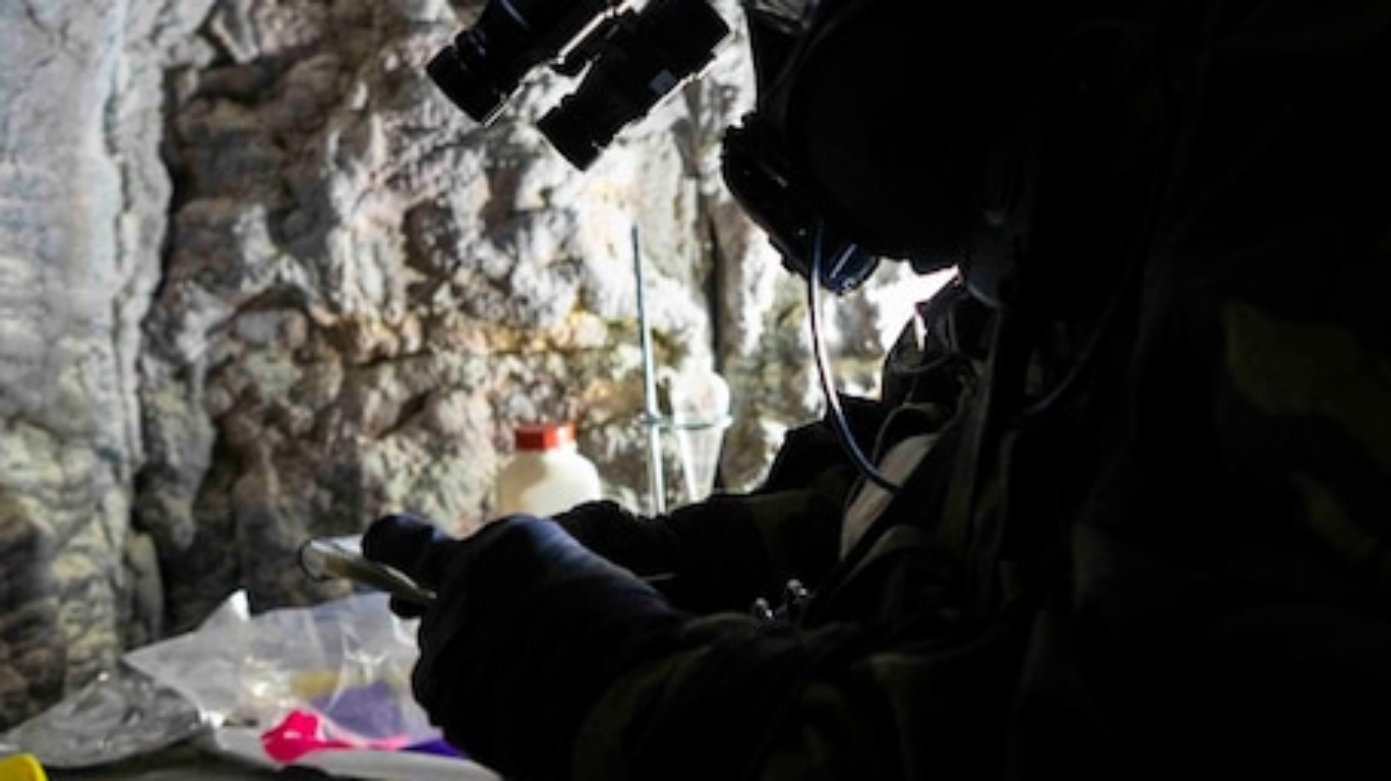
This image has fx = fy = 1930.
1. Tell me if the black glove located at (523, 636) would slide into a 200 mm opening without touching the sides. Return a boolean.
True
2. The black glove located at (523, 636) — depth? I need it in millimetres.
903 mm
